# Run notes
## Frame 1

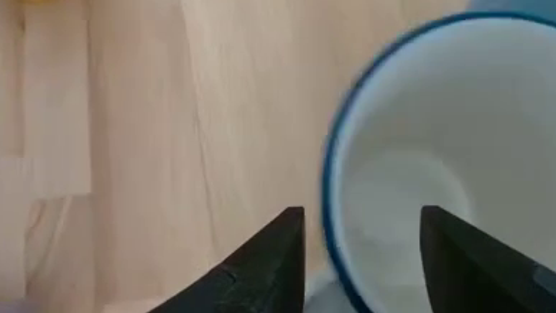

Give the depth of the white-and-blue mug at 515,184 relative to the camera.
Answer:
~14.5 centimeters
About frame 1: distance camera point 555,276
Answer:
~6.7 centimeters
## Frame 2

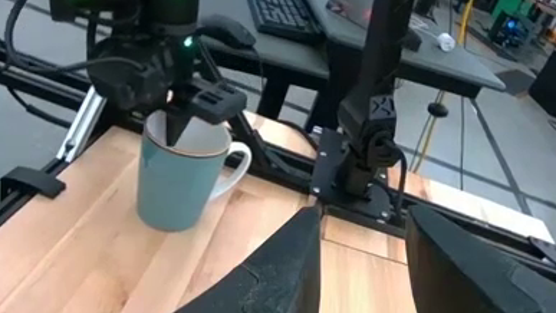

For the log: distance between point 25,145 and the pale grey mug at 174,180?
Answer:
~168.3 centimeters
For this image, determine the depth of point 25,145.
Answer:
~194.4 centimeters
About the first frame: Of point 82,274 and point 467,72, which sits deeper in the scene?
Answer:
Point 82,274
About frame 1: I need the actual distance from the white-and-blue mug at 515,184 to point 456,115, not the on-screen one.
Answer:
~3.1 centimeters
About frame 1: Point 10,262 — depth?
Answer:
~34.2 centimeters
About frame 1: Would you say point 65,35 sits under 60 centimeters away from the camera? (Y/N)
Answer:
Y
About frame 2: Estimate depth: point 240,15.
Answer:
~109.0 centimeters
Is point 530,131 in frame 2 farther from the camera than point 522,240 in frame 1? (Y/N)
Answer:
Y
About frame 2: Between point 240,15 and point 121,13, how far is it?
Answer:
~68.9 centimeters
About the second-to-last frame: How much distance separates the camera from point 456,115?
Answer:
~14.1 centimeters
